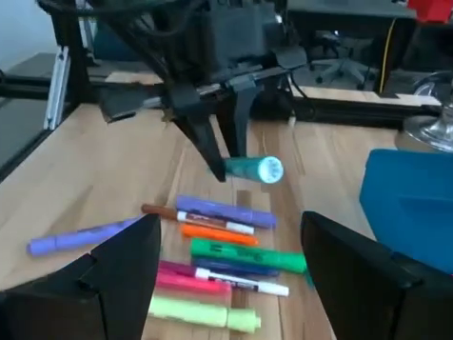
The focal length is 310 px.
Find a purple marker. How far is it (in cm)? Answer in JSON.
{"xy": [241, 214], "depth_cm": 36.3}
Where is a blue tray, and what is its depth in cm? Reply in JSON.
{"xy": [431, 193], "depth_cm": 41.1}
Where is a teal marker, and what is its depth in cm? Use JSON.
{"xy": [262, 170], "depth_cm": 20.6}
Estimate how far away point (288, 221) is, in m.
0.376
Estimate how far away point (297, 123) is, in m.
0.585
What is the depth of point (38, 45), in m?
3.179
